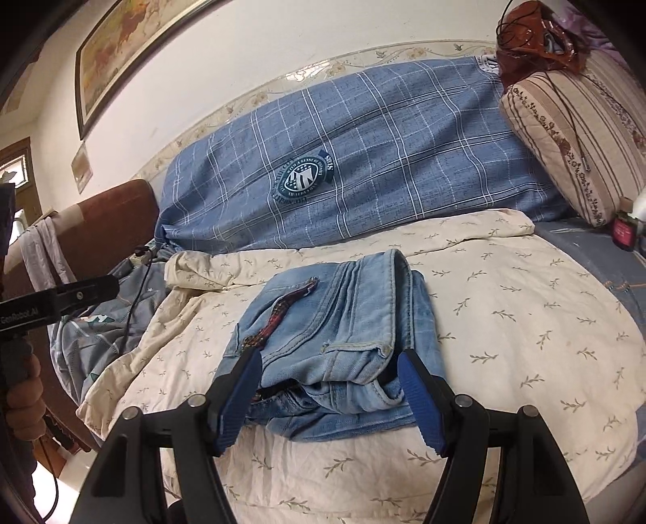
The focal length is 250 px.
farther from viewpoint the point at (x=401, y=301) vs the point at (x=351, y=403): point at (x=401, y=301)
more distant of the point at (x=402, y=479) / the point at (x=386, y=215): point at (x=386, y=215)
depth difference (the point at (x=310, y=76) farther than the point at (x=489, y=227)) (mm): 302
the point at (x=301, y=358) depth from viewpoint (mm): 185
